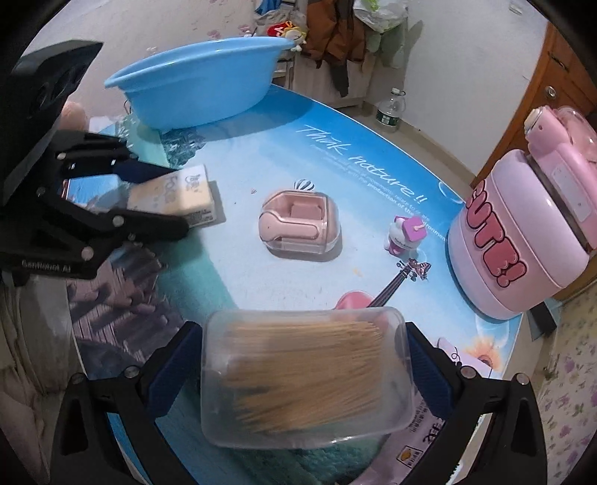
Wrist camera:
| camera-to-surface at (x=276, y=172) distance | 0.173 meters |
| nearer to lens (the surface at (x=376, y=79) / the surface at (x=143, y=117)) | The surface at (x=143, y=117) |
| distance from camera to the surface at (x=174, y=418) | 0.081 meters |
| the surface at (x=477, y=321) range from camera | 0.123 meters |
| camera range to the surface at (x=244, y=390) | 0.081 meters |
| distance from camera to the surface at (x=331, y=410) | 0.078 meters |
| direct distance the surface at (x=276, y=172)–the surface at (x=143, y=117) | 0.211 meters |
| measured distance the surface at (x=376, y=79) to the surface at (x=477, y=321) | 1.742 meters |
